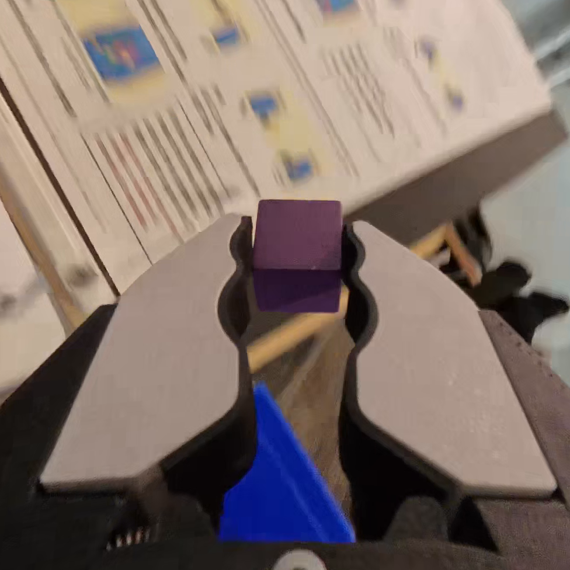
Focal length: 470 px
> Which one's further back, pixel (66, 98) or pixel (193, 402)?
pixel (66, 98)
> Which one's further back, pixel (546, 104) or pixel (67, 477)?
pixel (546, 104)
> Which one's further back, pixel (416, 232) or pixel (87, 525)?
pixel (416, 232)
